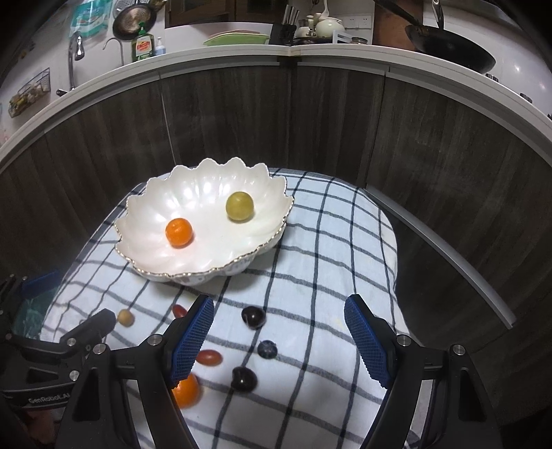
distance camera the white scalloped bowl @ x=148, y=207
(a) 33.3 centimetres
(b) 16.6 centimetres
a
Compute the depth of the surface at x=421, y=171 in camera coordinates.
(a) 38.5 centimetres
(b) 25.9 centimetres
a
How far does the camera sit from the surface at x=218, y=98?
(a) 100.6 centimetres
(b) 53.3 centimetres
b
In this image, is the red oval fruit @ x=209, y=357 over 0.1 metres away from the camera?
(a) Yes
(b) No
a
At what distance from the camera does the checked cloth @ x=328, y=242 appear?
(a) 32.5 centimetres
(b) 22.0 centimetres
a
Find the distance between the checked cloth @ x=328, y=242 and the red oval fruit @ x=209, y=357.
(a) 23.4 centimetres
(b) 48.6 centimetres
a
